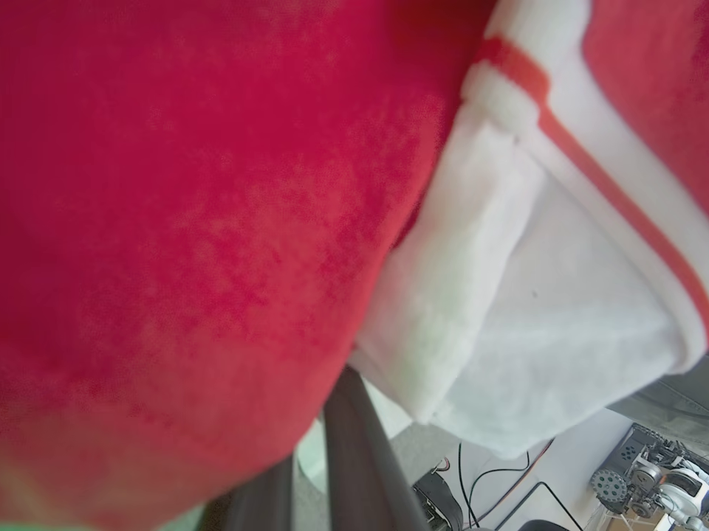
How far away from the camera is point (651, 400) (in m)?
0.64

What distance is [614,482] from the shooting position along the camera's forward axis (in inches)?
63.02

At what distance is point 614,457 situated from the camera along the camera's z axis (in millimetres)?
1699

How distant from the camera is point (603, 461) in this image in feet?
5.54

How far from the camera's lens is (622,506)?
63.00 inches

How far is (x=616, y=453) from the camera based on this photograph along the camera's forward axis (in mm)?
1720

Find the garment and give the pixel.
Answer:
[139, 221]
